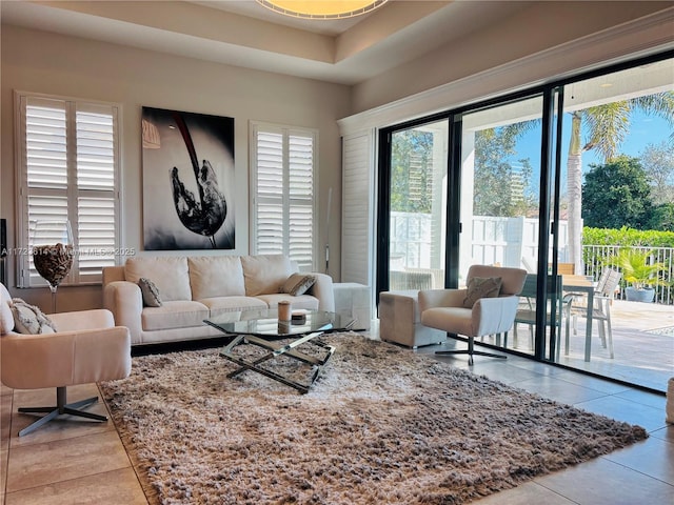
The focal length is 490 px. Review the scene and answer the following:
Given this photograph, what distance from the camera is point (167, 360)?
4.09 m

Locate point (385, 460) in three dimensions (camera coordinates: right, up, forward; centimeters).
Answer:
(24, -101, 238)

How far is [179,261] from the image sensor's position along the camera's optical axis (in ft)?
16.9

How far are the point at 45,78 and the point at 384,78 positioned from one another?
3733 millimetres

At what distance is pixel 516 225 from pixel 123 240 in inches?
161

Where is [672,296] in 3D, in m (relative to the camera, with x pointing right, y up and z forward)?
(2.46, -0.32, 3.60)

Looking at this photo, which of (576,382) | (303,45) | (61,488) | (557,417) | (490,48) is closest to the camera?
(61,488)

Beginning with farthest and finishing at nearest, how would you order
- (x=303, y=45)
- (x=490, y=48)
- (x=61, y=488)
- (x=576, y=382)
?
(x=303, y=45) → (x=490, y=48) → (x=576, y=382) → (x=61, y=488)

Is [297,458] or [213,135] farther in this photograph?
[213,135]

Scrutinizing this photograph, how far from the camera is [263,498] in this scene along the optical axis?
203 cm

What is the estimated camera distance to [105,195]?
5.23 metres

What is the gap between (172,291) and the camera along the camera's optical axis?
16.1ft

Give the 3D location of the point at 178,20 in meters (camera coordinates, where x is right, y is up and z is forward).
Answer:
(-1.57, 2.31, 4.87)

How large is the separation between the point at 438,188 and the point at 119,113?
359cm

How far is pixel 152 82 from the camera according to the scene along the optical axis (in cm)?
545

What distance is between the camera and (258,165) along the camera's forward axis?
610 centimetres

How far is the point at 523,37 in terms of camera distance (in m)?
4.32

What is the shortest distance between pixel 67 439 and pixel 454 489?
206 cm

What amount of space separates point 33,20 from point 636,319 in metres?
5.93

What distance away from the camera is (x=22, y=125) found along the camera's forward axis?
482cm

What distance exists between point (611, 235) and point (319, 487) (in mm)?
3144

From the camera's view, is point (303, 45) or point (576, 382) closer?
point (576, 382)

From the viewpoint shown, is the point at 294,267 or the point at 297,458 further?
the point at 294,267
